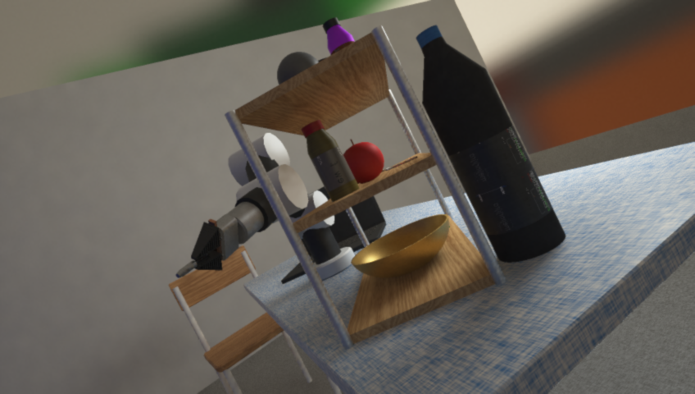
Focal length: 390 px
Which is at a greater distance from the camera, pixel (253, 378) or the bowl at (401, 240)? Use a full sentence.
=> Of pixel (253, 378) and the bowl at (401, 240), the one sitting further away is pixel (253, 378).
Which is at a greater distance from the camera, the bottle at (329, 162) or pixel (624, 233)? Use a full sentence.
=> Of the bottle at (329, 162) and pixel (624, 233), the one sitting further away is the bottle at (329, 162).
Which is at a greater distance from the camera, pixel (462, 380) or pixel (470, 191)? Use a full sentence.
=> Of pixel (462, 380) and pixel (470, 191), the one sitting further away is pixel (470, 191).
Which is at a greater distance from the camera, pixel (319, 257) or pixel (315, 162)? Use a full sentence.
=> Of pixel (319, 257) and pixel (315, 162), the one sitting further away is pixel (319, 257).
